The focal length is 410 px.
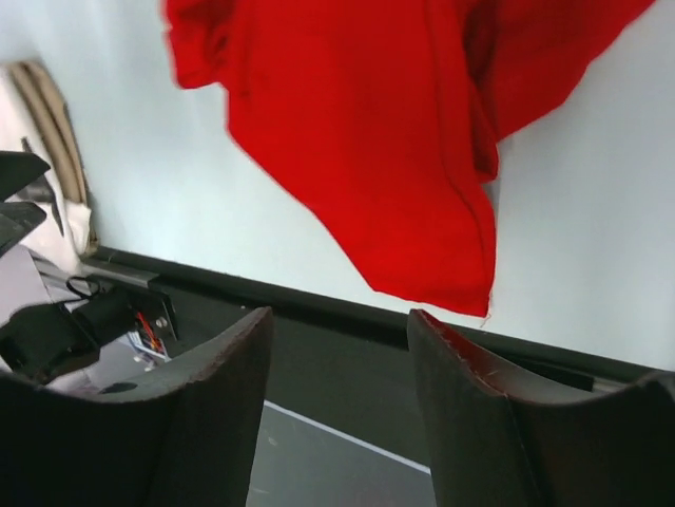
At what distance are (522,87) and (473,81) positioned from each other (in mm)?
25

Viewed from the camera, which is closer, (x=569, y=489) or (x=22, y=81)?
(x=569, y=489)

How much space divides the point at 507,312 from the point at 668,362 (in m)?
0.098

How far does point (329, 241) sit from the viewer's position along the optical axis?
33.6 centimetres

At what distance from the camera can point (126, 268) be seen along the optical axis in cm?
51.6

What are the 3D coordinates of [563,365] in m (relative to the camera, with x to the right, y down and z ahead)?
(0.155, 0.080, 0.275)

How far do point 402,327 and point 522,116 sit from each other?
18.3 centimetres

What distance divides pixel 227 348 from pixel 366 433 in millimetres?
340

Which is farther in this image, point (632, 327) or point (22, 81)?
point (22, 81)

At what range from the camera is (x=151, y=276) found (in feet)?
1.614

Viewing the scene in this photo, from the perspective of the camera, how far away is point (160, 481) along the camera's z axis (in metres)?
0.065

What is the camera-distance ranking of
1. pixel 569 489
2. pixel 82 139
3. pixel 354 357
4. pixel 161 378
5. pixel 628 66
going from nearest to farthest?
pixel 569 489, pixel 161 378, pixel 628 66, pixel 354 357, pixel 82 139

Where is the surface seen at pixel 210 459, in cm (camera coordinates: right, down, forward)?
(-2.8, 4.3, 8.2)

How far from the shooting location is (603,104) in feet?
0.672

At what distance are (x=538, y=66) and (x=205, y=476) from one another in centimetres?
21.9

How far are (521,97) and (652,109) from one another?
2.47 inches

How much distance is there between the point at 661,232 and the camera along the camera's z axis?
216mm

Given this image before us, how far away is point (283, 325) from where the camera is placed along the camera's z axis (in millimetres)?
388

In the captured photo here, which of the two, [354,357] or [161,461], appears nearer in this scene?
[161,461]

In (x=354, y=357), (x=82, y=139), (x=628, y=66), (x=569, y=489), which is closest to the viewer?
(x=569, y=489)

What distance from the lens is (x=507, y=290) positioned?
11.06 inches

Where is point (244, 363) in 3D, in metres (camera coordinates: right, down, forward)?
(-0.025, 0.028, 0.101)

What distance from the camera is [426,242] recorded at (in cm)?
26.7
